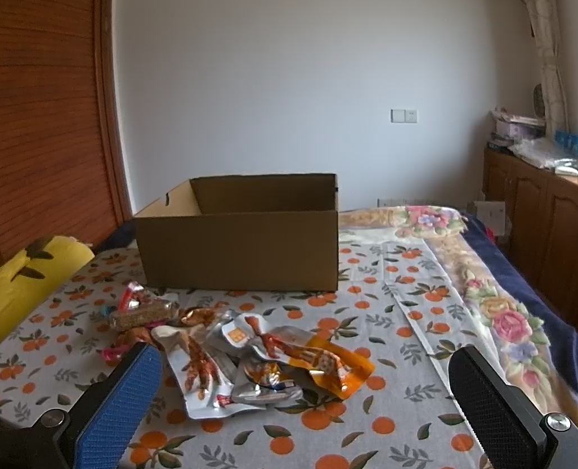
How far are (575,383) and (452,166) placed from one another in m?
1.901

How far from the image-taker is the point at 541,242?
145.1 centimetres

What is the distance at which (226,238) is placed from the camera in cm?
47.4

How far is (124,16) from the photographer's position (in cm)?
192.7

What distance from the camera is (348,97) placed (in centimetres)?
205.8

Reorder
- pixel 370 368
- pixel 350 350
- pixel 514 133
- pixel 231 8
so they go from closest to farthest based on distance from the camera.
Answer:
pixel 370 368 < pixel 350 350 < pixel 514 133 < pixel 231 8

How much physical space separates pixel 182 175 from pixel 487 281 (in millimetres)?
2038

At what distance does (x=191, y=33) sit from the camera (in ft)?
6.459

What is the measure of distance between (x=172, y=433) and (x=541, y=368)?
2.397ft

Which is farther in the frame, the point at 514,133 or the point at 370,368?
the point at 514,133

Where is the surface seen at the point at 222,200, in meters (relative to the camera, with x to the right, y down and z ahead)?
(-0.137, -0.070, 0.700)

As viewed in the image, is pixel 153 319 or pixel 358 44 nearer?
pixel 153 319

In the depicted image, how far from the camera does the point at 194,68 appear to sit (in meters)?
2.059

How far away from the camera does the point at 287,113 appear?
2132mm

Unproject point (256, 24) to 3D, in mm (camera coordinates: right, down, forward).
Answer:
(-220, -1349, 1926)

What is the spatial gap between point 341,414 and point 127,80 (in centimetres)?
252.6

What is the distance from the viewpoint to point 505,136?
1817 millimetres

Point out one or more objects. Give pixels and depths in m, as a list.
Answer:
- orange-print cloth [343,447]: 0.252 m
- yellow plush toy [28,287]: 0.648 m
- floral blanket [501,301]: 0.820 m
- open brown cardboard box [239,239]: 0.473 m
